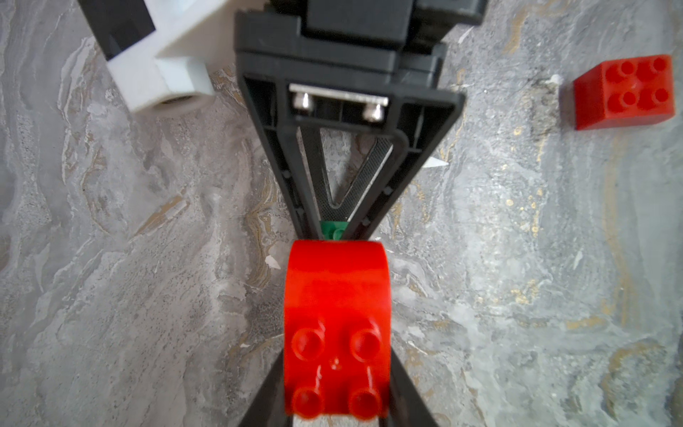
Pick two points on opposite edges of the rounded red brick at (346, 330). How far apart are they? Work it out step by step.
Physical size ~ 3.1 cm
Endpoints: (284, 330), (390, 331)
Size in the image = sqrt((390 - 284)**2 + (331 - 330)**2) = 106 px
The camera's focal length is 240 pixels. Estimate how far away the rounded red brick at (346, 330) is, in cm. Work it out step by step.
Distance from the camera = focal length * physical size / size in the image = 240 * 3.1 / 106 = 7.0 cm
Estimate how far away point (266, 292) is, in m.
0.176
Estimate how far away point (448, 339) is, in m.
0.163
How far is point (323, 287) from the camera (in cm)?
7.3
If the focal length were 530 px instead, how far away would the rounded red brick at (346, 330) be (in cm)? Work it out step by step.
Distance from the camera = focal length * physical size / size in the image = 530 * 3.1 / 106 = 15.5 cm
